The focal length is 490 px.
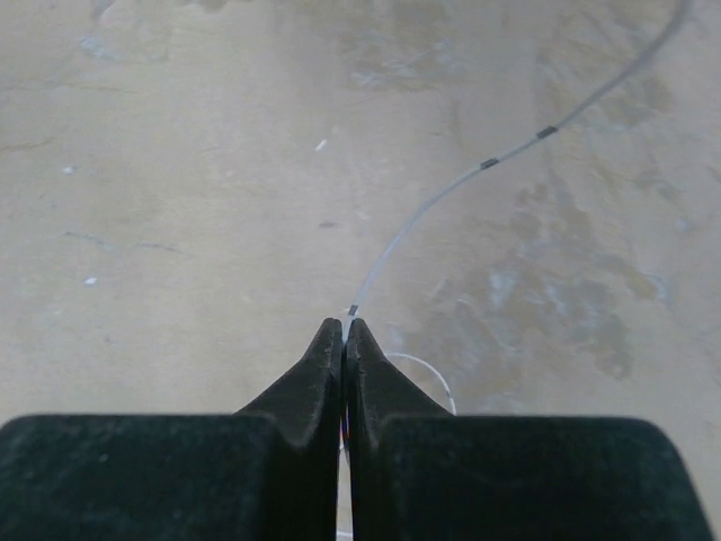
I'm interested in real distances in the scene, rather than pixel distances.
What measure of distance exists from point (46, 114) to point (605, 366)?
36.8 cm

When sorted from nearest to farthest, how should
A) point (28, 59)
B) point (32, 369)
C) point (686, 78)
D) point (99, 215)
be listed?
point (32, 369) < point (99, 215) < point (28, 59) < point (686, 78)

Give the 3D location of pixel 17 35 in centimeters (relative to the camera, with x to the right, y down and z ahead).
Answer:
(-22.0, -15.0, 30.7)

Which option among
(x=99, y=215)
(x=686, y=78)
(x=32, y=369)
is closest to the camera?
(x=32, y=369)

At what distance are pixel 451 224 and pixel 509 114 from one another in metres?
0.091

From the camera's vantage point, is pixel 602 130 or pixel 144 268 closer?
pixel 144 268

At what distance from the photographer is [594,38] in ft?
1.155

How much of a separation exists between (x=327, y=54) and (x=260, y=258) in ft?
0.483

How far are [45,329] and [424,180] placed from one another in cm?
23.3

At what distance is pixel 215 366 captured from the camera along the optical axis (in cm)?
26.3

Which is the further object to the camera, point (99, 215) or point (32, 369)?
point (99, 215)

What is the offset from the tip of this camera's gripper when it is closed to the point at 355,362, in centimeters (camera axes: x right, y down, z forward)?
(0.4, 0.2, -4.4)

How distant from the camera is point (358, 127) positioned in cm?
31.3

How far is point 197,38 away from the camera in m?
0.319

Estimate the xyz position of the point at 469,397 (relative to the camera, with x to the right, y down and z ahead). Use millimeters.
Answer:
(60, 71, 273)

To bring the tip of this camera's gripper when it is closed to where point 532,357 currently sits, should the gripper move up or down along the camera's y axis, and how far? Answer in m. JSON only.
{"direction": "down", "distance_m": 0.033}

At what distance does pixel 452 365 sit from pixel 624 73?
0.244 meters

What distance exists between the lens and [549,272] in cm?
29.8

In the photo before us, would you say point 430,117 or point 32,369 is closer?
point 32,369

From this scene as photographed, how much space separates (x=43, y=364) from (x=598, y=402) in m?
0.307

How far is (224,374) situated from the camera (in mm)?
263

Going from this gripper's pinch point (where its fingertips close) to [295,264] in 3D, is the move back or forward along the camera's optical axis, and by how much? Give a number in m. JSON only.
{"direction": "forward", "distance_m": 0.135}

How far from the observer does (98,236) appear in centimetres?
27.7

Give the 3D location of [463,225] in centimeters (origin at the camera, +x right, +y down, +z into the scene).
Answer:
(6.3, -2.7, 30.1)

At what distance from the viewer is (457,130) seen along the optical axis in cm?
32.0

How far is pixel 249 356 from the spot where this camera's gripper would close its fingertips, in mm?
133

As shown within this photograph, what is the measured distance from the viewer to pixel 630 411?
280 mm
